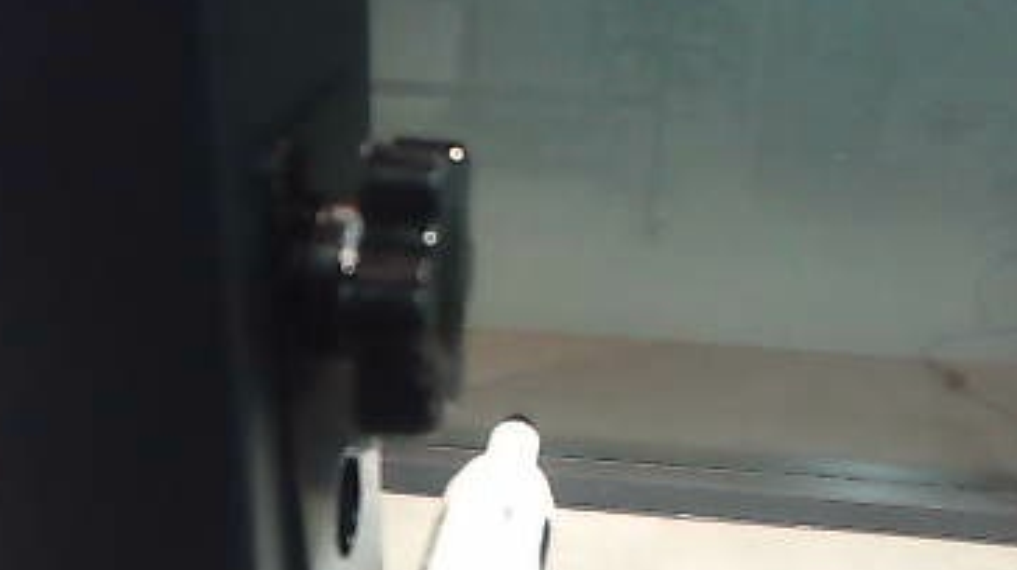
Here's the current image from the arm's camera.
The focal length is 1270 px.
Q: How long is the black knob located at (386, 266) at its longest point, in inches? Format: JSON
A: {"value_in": 0.8}
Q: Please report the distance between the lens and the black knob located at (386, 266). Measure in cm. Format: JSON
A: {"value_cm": 8.7}
